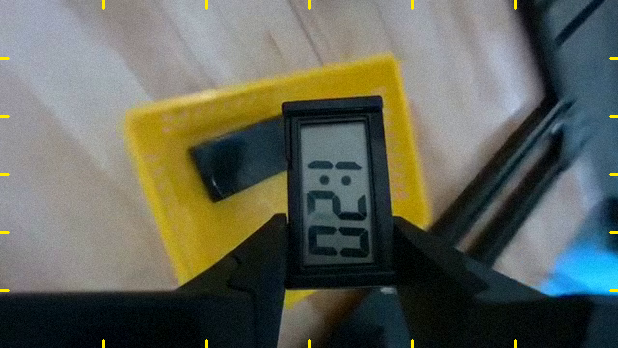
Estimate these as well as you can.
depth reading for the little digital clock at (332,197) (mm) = 96
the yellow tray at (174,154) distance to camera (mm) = 174
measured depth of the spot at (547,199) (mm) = 366
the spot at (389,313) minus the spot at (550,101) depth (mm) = -115
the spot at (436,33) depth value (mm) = 288
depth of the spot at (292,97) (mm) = 182
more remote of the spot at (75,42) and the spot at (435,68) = spot at (435,68)
